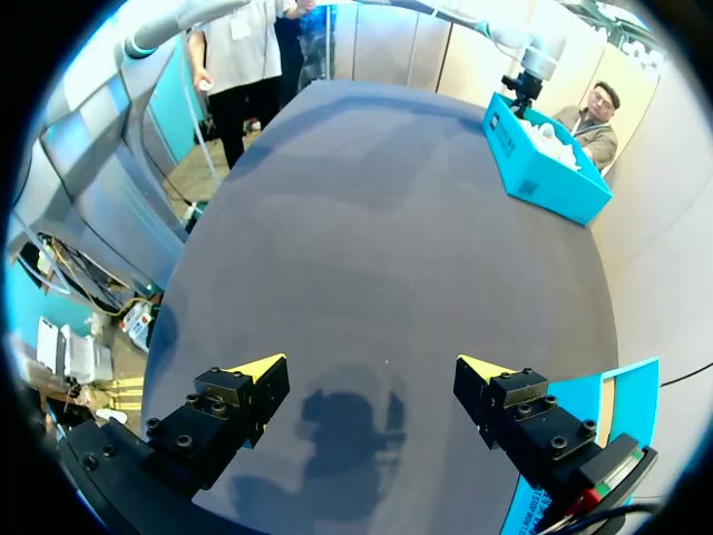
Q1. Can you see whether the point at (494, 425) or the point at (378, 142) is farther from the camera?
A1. The point at (378, 142) is further.

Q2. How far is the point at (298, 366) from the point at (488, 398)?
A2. Close to 25.8 centimeters.

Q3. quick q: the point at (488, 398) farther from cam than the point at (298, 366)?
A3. No.

